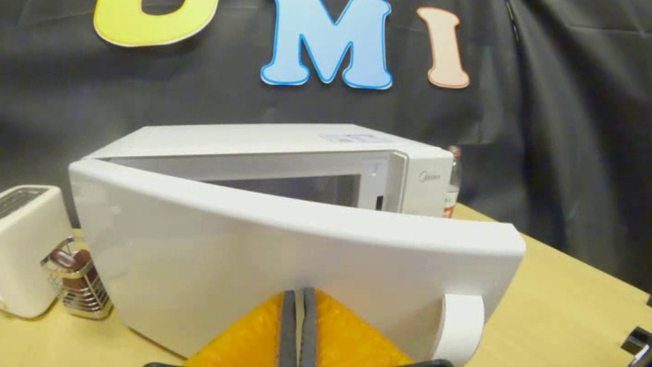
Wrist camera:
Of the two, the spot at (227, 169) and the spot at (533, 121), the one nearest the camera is the spot at (227, 169).
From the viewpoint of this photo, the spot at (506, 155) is 96.7 cm away.
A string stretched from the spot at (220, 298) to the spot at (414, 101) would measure 78.2 cm.
